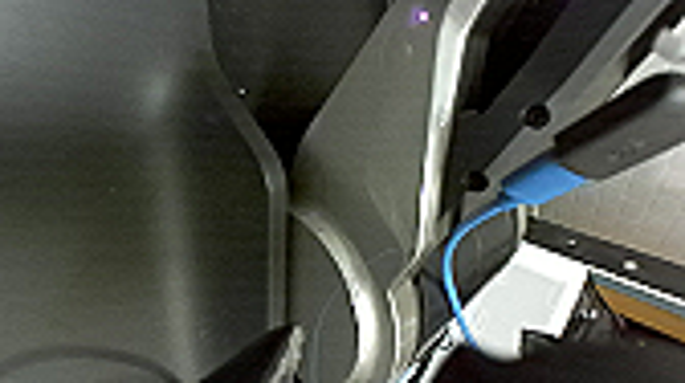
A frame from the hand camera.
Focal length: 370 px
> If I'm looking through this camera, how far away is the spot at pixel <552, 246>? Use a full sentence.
Along the camera's viewing axis, the spot at pixel <552, 246> is 860 mm out.
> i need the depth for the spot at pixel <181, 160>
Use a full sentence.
The spot at pixel <181, 160> appears at a camera distance of 165 mm.
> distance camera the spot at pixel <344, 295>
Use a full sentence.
Seen from the camera, the spot at pixel <344, 295> lies at a depth of 162 mm.
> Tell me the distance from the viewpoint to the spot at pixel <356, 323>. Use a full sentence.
The distance from the camera to the spot at pixel <356, 323> is 161 mm.
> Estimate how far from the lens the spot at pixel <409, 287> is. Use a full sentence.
The spot at pixel <409, 287> appears at a camera distance of 161 mm.
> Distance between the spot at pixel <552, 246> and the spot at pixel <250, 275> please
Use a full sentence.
The Euclidean distance from the spot at pixel <552, 246> to the spot at pixel <250, 275> measures 880 mm.
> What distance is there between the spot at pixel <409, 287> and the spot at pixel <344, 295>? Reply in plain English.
Straight-line distance, the spot at pixel <409, 287> to the spot at pixel <344, 295>: 29 mm.
